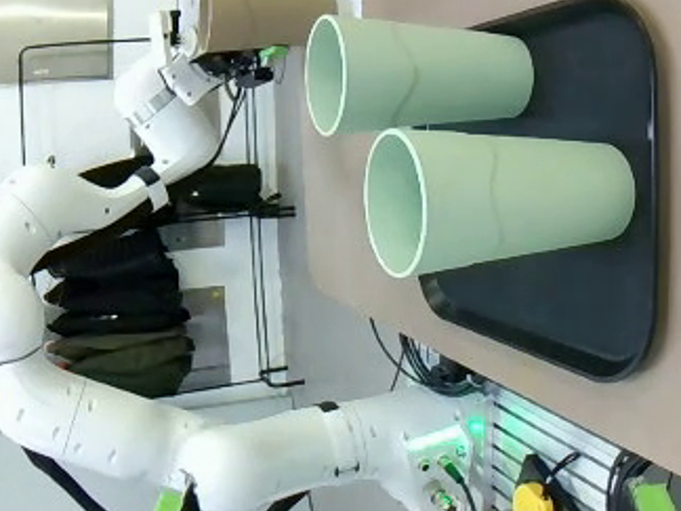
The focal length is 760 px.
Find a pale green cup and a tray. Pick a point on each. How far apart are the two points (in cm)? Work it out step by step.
Pale green cup: at (457, 200), depth ≈ 41.1 cm
Tray: at (579, 310), depth ≈ 54.8 cm
Offset across the image ≈ 12.0 cm
Depth offset = 54.8 - 41.1 = 13.7 cm
Straight-line distance = √(offset across the image² + depth offset²) = √(12.0² + 13.7²) = 18.2 cm
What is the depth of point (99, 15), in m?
3.764
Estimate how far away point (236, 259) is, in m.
4.052
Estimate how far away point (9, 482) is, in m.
3.813
